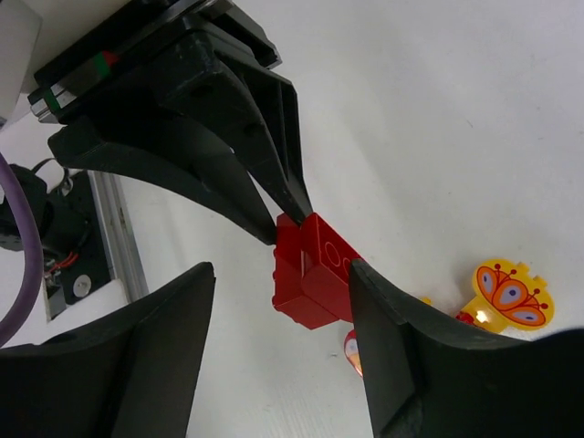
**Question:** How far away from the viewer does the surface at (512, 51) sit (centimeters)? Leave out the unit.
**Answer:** 38.5

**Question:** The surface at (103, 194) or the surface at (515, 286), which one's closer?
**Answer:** surface at (515, 286)

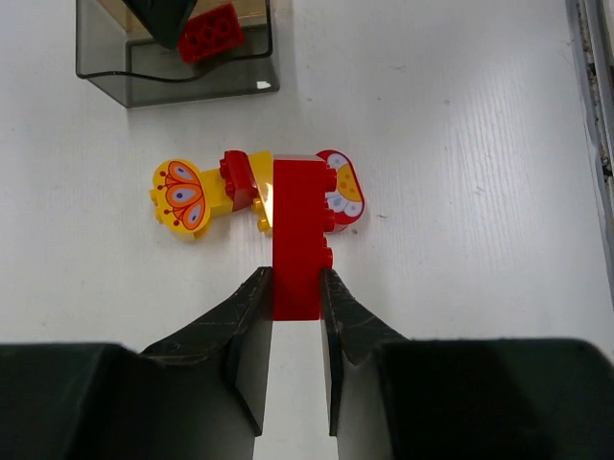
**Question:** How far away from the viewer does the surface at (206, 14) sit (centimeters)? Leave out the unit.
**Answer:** 33.4

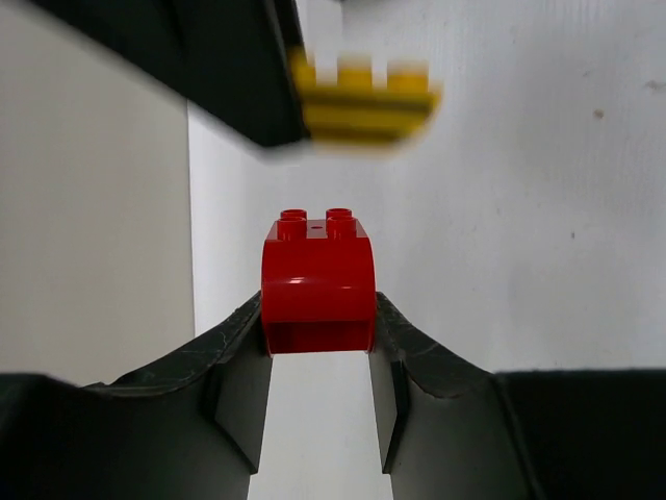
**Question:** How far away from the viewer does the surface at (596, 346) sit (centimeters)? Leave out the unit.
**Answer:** 24.0

